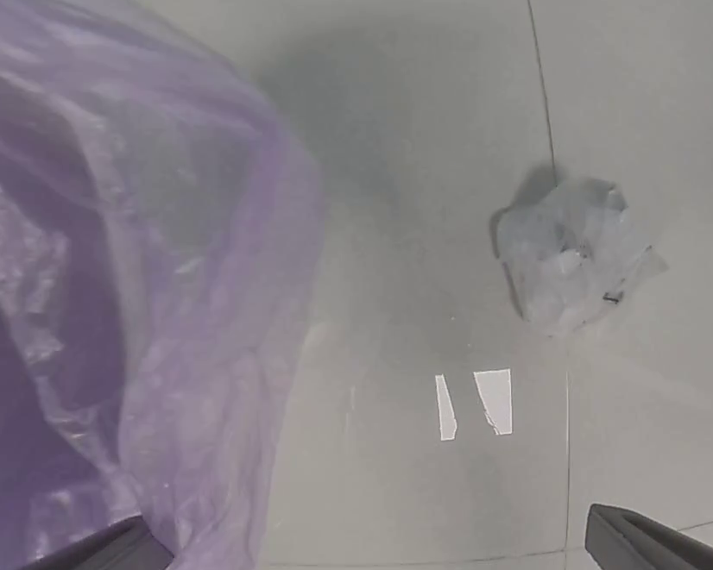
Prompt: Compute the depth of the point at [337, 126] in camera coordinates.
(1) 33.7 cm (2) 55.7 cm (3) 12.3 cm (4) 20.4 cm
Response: (1) 33.7 cm

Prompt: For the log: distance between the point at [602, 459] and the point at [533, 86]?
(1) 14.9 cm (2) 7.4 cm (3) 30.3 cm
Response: (3) 30.3 cm

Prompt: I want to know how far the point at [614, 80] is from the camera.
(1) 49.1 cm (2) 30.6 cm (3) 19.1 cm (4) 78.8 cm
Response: (2) 30.6 cm

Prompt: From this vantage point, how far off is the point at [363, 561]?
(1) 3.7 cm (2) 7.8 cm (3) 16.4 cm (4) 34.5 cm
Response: (4) 34.5 cm

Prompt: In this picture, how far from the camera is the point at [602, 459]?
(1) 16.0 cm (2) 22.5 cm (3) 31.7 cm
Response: (3) 31.7 cm

